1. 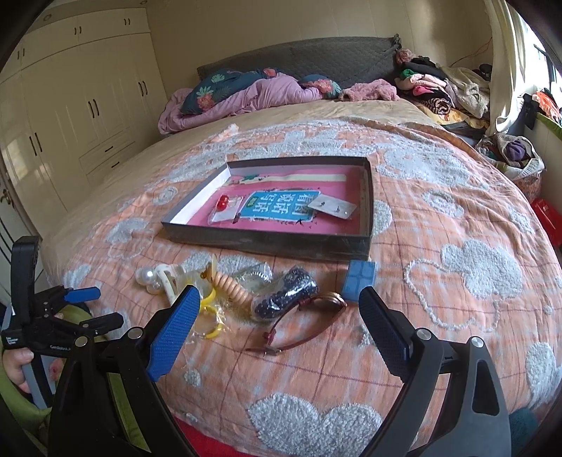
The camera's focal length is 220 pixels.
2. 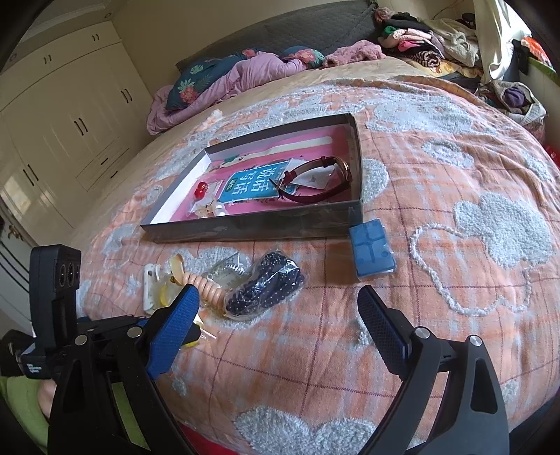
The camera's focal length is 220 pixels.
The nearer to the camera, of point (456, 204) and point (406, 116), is point (456, 204).
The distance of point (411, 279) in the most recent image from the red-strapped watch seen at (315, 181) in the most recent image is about 15.6 cm.
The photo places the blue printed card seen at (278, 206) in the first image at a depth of 33.8 cm.
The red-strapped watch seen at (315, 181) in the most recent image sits 24.9 cm from the camera.
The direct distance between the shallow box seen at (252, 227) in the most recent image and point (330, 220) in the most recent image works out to 7.6 cm.
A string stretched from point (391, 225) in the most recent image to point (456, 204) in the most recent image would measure 8.0 cm.
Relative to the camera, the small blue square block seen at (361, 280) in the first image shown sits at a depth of 19.8 cm.
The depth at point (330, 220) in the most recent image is 18.0 cm.
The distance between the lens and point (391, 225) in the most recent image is 17.9 cm.
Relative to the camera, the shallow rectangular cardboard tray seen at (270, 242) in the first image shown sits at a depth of 25.4 cm.
